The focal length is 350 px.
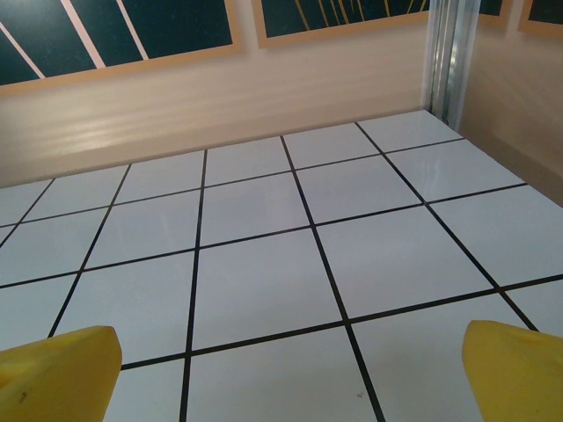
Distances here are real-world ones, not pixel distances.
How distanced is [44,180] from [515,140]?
0.57 meters

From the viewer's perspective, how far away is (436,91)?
483 mm

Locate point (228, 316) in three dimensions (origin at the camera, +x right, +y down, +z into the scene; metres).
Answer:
(-0.036, 0.069, 0.233)

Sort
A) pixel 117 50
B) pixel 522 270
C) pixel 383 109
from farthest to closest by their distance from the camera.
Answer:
1. pixel 383 109
2. pixel 117 50
3. pixel 522 270

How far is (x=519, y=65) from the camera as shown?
362 mm

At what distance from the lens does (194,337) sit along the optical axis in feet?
0.73

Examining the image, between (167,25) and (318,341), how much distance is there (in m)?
0.39

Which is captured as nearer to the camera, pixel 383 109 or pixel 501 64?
pixel 501 64

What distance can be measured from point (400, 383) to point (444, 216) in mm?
154

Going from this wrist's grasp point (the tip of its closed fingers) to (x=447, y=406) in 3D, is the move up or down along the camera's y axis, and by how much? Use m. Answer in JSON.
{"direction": "down", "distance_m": 0.061}

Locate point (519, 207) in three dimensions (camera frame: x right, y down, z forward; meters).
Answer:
(0.196, -0.006, 0.284)

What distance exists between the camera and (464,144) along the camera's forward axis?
378 mm

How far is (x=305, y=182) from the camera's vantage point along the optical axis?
1.172 ft

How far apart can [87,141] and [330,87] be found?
0.33 m

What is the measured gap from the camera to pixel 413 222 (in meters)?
0.28

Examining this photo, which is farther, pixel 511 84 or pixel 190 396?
pixel 511 84

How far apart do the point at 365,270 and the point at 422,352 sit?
7.0 centimetres

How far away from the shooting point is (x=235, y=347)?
0.700 feet

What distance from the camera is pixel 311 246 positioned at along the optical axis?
278 mm

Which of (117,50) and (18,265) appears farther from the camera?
(117,50)

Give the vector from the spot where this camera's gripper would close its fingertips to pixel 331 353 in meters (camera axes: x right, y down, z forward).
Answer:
(0.027, 0.047, 0.109)

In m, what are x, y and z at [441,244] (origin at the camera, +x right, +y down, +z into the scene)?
(0.121, 0.023, 0.261)

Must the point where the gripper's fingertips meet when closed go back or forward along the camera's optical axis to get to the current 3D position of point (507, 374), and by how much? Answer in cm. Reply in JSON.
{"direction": "back", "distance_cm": 1.7}

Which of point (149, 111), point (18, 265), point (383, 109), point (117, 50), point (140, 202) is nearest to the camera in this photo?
point (18, 265)

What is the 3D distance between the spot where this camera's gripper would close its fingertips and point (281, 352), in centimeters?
12.4

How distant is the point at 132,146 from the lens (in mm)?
470

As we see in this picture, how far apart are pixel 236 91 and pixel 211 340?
13.26 inches
